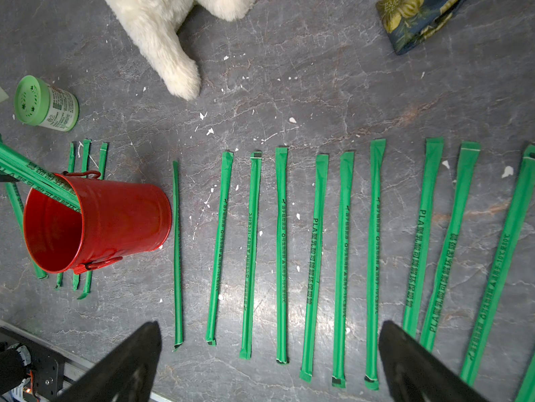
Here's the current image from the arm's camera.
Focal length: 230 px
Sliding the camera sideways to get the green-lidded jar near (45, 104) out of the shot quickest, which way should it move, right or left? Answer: Right
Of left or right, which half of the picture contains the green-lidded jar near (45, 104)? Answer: Left
